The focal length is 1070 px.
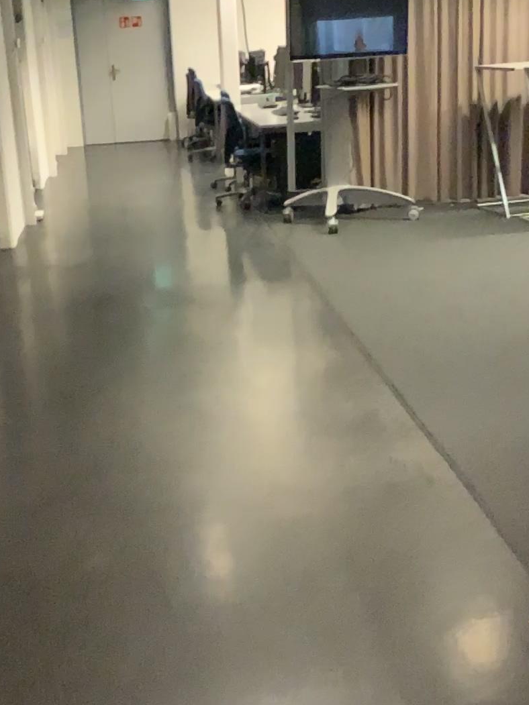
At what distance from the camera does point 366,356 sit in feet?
16.3

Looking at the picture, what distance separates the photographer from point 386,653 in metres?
2.68

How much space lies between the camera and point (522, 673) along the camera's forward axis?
2.57 metres

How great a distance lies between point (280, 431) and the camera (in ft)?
13.5

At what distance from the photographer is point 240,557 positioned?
3176mm

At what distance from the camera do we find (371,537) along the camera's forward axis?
10.7ft

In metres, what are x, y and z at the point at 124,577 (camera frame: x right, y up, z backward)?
(-0.40, -0.65, -3.08)

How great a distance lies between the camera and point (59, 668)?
8.69 ft

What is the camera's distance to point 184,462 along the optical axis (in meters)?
3.86

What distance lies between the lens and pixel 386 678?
2.58 metres

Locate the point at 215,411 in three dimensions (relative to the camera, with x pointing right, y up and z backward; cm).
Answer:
(-20, -24, -435)
